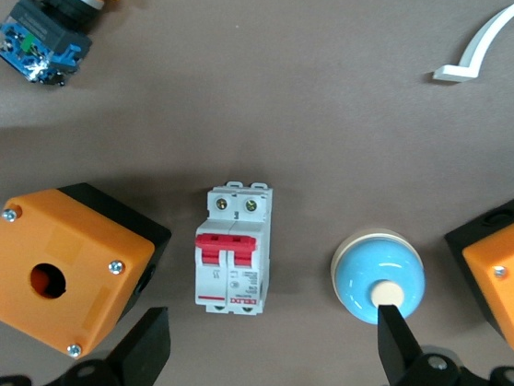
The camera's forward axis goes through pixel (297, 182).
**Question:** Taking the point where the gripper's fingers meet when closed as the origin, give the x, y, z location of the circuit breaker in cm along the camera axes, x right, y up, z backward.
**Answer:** [-2.3, 1.8, -2.9]

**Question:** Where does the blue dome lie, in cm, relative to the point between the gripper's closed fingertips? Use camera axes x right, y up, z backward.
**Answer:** [6.2, 0.3, -5.7]

